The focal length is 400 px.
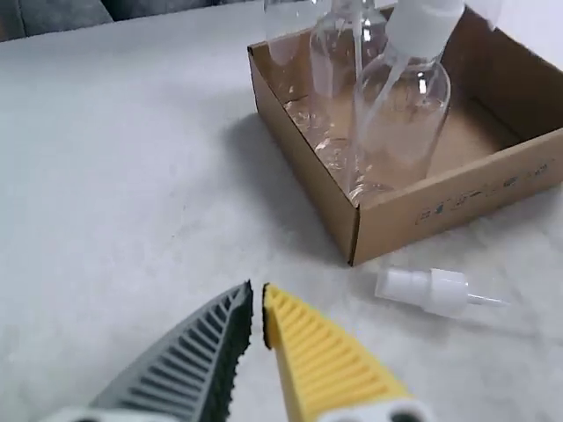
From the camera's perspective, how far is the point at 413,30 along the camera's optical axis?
0.454 ft

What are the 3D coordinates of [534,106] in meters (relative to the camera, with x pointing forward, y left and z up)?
(0.241, -0.152, 0.064)

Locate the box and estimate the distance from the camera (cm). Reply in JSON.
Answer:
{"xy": [439, 211], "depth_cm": 20.7}

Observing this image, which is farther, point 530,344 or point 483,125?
point 483,125

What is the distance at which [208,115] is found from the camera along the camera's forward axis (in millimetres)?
301

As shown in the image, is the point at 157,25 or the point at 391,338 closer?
the point at 391,338

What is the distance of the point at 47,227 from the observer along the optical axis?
249 millimetres

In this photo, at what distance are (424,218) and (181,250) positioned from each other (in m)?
0.14

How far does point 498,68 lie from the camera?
255 millimetres

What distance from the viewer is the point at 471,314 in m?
0.20

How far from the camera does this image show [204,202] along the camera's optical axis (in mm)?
251

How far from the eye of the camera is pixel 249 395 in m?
0.18

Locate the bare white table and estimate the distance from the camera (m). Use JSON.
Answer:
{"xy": [123, 176], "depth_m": 0.270}

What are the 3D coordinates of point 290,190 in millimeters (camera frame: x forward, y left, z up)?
(254, -5, 14)

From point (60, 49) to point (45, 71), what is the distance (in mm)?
34

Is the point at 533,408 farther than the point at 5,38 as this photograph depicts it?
No

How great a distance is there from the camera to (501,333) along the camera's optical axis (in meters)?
0.19

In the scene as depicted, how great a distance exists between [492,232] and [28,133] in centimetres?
32.9

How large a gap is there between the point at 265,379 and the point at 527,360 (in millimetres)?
121
